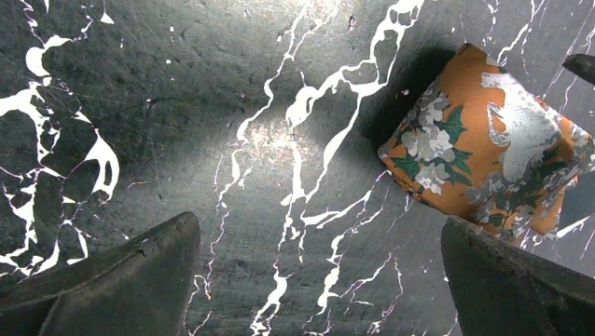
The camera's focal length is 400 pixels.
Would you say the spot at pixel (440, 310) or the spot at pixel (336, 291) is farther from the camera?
spot at pixel (440, 310)
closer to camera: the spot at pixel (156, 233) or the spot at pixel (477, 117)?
spot at pixel (156, 233)
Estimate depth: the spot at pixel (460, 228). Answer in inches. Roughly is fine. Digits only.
5
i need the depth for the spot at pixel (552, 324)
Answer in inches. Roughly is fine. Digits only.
3
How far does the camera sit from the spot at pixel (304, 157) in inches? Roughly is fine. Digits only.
8
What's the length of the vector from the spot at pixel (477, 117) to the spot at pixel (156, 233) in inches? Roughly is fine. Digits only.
5
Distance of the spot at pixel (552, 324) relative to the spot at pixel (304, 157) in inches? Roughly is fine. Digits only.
6
